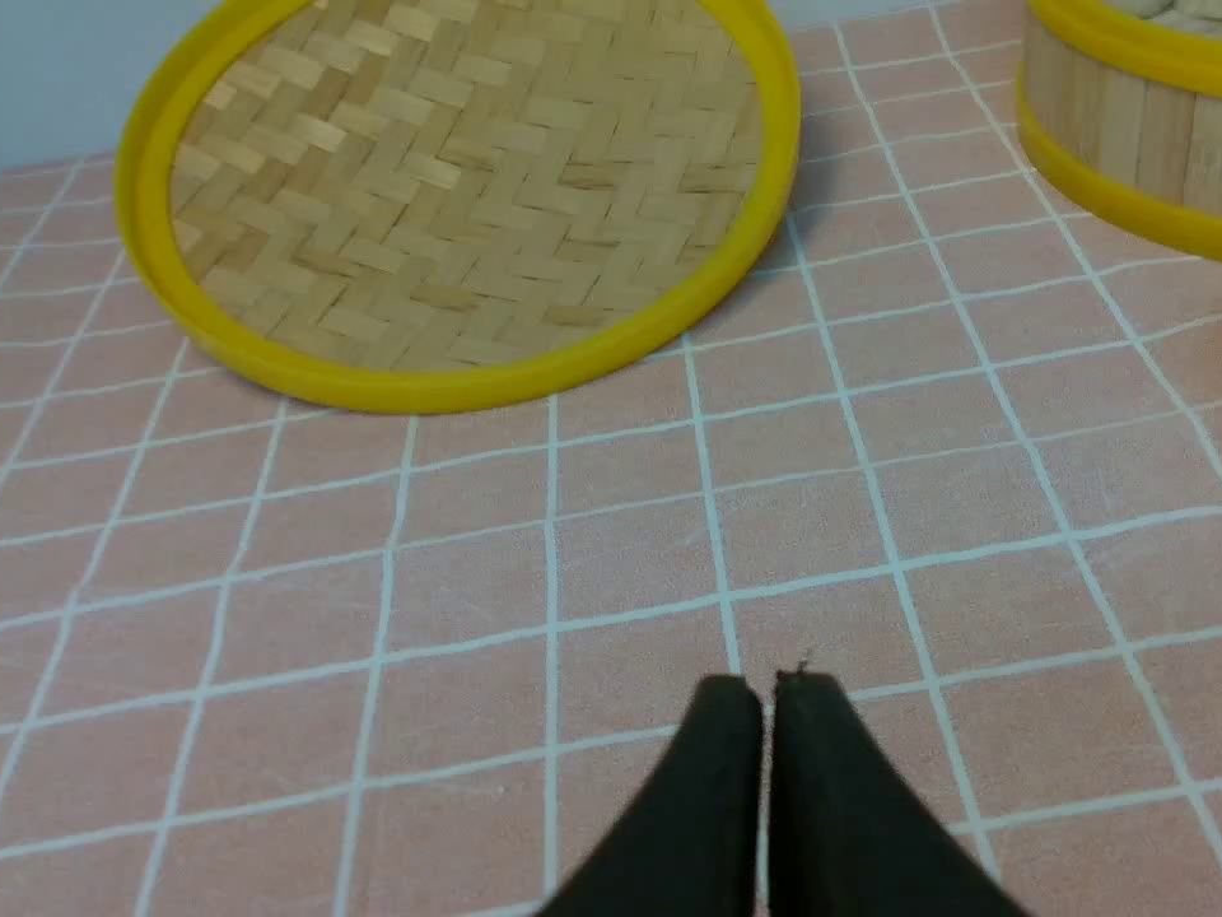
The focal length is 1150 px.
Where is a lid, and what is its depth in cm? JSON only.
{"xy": [456, 204], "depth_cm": 43.2}
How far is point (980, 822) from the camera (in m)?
0.248
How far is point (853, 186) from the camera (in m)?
0.458
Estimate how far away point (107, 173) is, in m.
0.540
